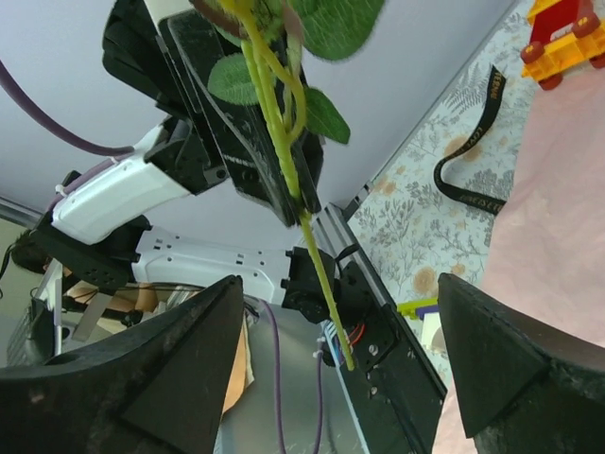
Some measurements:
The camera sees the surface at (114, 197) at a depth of 17.0 inches.
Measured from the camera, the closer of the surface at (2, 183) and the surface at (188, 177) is the surface at (188, 177).
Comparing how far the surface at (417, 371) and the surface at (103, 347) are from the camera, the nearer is the surface at (103, 347).
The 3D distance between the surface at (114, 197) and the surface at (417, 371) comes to 15.5 inches.
